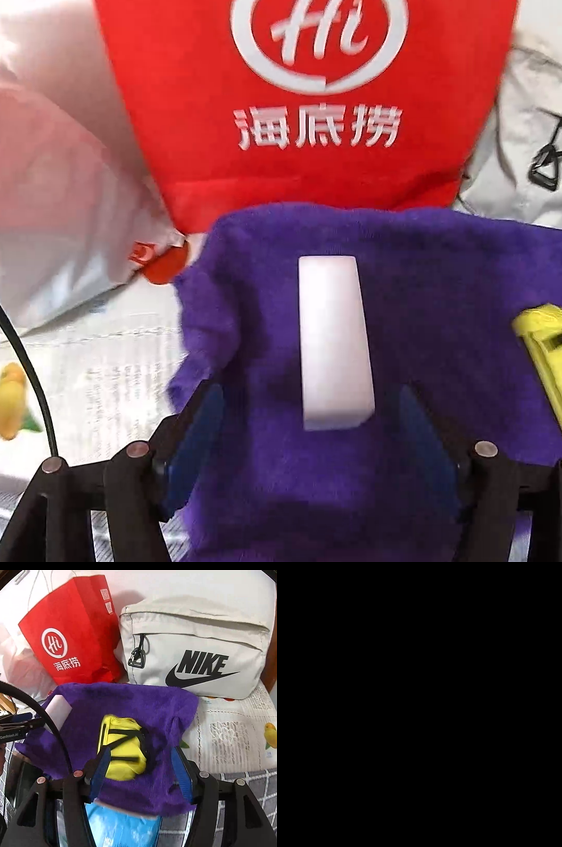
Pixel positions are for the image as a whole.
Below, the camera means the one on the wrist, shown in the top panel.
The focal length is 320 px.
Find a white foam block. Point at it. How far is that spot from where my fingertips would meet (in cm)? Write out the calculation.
Where the fingertips would meet: at (309, 386), depth ≈ 13.1 cm
White foam block: at (335, 340), depth ≈ 13.7 cm
Forward = object depth − fingertip depth = 13.7 − 13.1 = 0.6 cm
Right of the fingertips ≈ 1.1 cm
Down from the fingertips ≈ -1.9 cm
Straight-line distance = √(forward² + right² + down²) = √(0.6² + 1.1² + (-1.9)²) = 2.3 cm
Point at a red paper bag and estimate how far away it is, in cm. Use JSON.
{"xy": [306, 74], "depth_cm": 13.3}
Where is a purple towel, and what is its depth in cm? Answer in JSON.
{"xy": [420, 317], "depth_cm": 20.1}
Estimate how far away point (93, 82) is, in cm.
13.6
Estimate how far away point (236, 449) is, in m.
0.149
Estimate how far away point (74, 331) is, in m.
0.190
